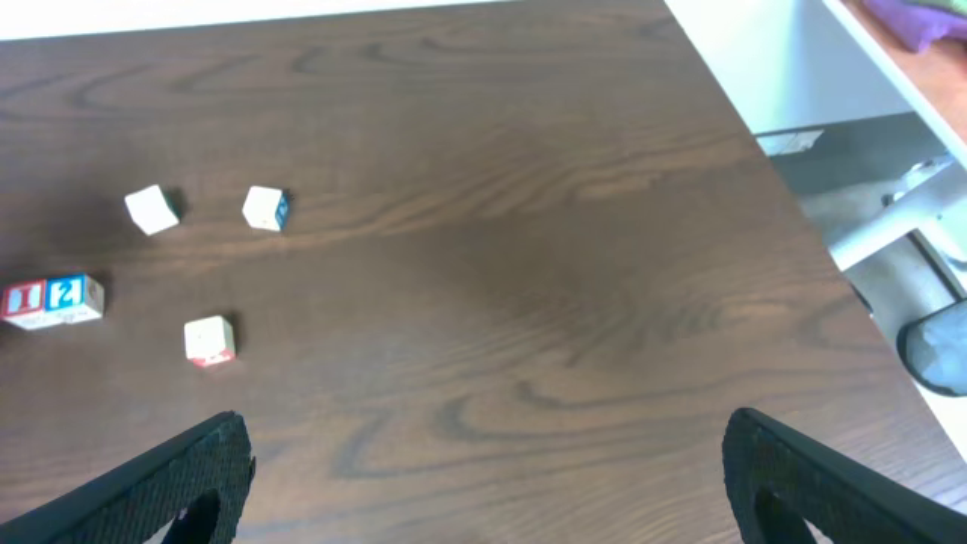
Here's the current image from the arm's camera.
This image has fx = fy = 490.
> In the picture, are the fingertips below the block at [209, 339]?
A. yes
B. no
A
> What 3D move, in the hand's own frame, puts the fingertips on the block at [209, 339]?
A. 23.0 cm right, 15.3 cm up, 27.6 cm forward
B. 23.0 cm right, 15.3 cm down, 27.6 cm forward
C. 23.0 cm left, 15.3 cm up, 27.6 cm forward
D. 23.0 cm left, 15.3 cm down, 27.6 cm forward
D
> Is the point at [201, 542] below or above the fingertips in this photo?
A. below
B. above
A
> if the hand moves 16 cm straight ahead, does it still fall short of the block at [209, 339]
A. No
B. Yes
B
